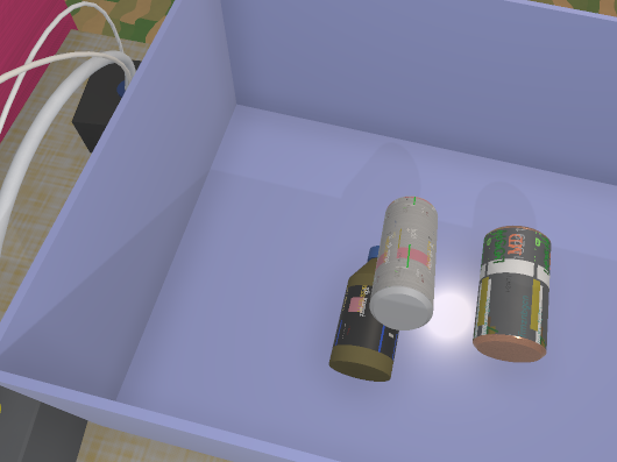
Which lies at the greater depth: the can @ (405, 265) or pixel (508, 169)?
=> pixel (508, 169)
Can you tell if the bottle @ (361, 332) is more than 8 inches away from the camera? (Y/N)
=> Y
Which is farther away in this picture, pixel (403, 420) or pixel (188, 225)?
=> pixel (188, 225)
